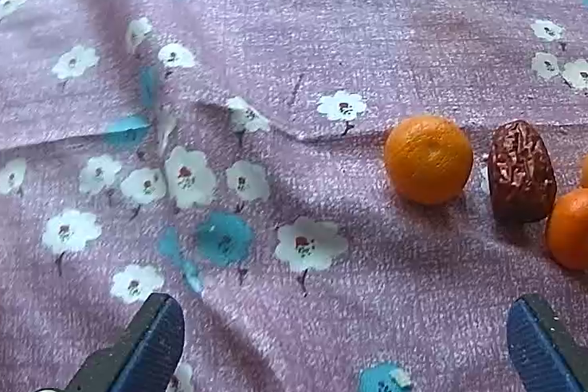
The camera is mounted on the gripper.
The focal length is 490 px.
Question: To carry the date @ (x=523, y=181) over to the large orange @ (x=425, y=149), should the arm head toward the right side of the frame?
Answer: no

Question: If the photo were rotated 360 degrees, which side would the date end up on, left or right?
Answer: right

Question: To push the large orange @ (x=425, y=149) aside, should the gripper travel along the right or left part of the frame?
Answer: right

